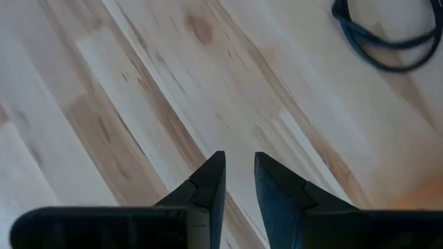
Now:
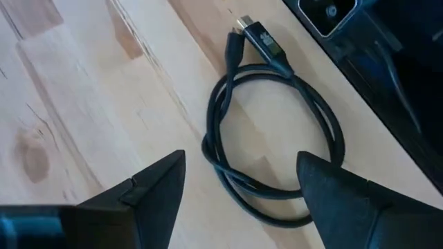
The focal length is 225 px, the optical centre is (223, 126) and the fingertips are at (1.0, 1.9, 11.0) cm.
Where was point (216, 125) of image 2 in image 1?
out of view
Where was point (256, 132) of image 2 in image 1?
[372, 6]
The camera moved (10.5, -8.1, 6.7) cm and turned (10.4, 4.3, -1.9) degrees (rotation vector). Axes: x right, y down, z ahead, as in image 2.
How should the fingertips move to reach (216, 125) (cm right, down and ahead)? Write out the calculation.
Same point in image 1: out of view, so can't triangulate
Depth by eye ≈ 17.0 cm
Right of the camera = (x - centre x) · depth / focal length = (216 - 223) · 17.0 / 225 = -0.5 cm
Down from the camera = (y - centre y) · depth / focal length = (125 - 126) · 17.0 / 225 = -0.1 cm
From the fingertips = (right, down, depth) - fingertips = (-0.5, -0.1, 17.0) - (1.0, 1.9, 11.0) = (-1.5, -2.0, 6.0) cm
Between the fingers? no
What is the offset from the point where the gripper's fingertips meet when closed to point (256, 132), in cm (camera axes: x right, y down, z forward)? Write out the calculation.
Same point in image 1: (372, 6)
Lens distortion: small
Corrected for the turn = (372, 6) rotated by (-10.4, -4.3, 1.9) degrees = (342, 62)
Shift in x = 342 - 256 = 86 px
Pixels from centre = 342 - 223 = 119 px
Depth = (focal length · move right - pixels from centre · move ahead) / shift = (225 · 10.5 - 119 · 6.7) / 86 = (2362.5 - 797.3) / 86 = 1565.2 / 86 = 18.2 cm
Right of the camera = (x - centre x) · depth / focal length = (256 - 223) · 18.2 / 225 = 2.7 cm
Down from the camera = (y - centre y) · depth / focal length = (132 - 126) · 18.2 / 225 = 0.5 cm
From the fingertips = (right, down, depth) - fingertips = (2.7, 0.5, 18.2) - (1.0, 1.9, 11.0) = (1.7, -1.4, 7.2) cm
Between the fingers? no
